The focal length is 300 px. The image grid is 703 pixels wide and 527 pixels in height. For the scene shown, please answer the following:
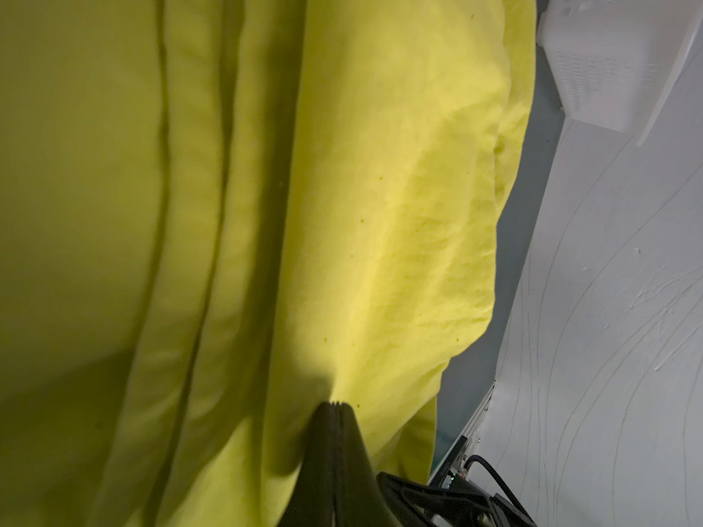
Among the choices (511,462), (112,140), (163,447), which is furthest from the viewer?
(511,462)

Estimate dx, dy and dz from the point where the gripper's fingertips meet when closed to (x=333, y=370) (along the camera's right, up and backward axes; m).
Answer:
(-0.001, 0.015, -0.002)

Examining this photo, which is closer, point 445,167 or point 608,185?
point 445,167

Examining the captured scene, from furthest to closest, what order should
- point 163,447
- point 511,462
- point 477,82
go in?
point 511,462 > point 477,82 > point 163,447

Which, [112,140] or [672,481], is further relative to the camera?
[672,481]

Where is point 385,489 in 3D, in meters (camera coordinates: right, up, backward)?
(0.022, -0.136, -0.195)

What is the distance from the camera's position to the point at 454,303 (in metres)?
0.132

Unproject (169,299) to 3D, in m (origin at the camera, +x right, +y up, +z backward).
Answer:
(-0.046, -0.009, -0.073)

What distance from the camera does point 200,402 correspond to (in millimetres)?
80

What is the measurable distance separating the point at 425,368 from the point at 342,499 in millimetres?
84

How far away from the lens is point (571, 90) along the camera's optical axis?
0.365 meters

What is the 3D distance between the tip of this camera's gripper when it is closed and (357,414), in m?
0.033

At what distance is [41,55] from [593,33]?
1.161 feet

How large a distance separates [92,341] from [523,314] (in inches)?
29.51

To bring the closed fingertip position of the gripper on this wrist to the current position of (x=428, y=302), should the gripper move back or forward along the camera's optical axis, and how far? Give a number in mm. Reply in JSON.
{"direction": "forward", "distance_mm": 28}

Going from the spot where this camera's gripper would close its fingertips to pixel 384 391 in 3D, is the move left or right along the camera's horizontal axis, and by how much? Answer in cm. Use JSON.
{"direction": "right", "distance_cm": 1.9}

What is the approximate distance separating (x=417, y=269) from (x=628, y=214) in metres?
0.646

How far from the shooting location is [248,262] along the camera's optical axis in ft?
0.267

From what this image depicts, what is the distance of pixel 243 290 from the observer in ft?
0.271

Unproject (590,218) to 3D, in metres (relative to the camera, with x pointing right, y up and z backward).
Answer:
(0.452, 0.081, -0.584)

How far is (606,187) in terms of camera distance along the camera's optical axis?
1.855ft

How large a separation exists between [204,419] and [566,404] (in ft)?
2.561

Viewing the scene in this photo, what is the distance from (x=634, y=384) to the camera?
578mm

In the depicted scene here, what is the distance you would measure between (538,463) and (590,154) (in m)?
0.623

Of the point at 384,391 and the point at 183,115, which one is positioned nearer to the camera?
the point at 183,115

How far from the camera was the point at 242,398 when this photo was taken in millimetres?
88

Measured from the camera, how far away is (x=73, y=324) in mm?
63
